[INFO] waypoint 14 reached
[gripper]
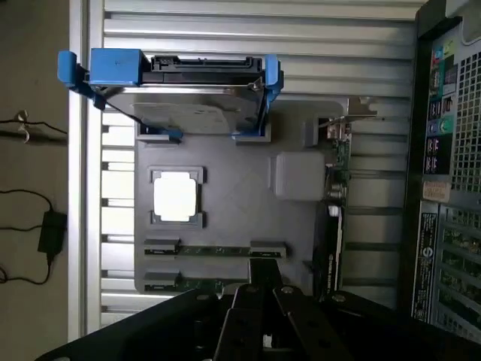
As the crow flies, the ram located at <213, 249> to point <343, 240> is 0.136 m.
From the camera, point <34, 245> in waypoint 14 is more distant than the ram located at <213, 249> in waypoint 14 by 0.882 m.
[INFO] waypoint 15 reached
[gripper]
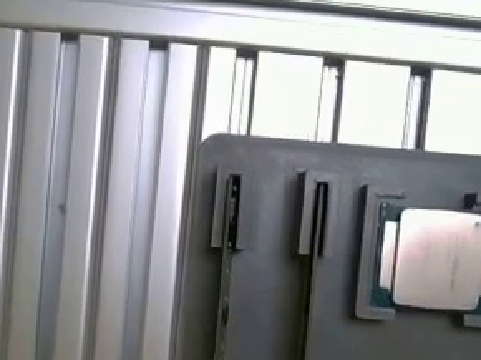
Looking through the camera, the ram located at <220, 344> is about 0.271 m away.
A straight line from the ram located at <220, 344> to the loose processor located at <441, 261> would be 0.101 m long.
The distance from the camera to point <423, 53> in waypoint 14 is 0.288 m.
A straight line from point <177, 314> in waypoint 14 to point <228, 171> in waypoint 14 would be 0.226 m long.
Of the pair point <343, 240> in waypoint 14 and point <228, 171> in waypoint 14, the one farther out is point <228, 171> in waypoint 14.
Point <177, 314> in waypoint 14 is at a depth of 0.091 m.
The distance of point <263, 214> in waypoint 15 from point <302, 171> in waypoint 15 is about 0.026 m.
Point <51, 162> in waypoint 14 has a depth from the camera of 1.178 m.
